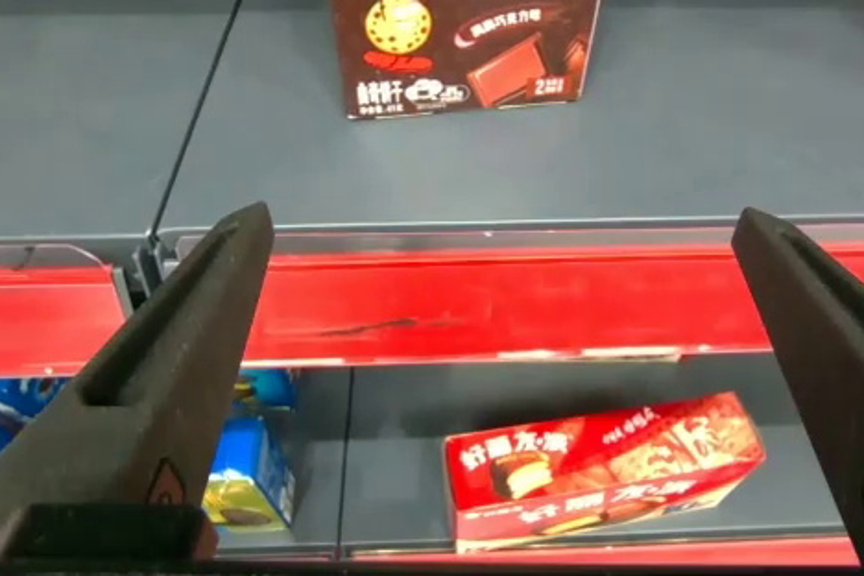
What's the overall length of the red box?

about 245 millimeters

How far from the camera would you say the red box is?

about 462 millimeters

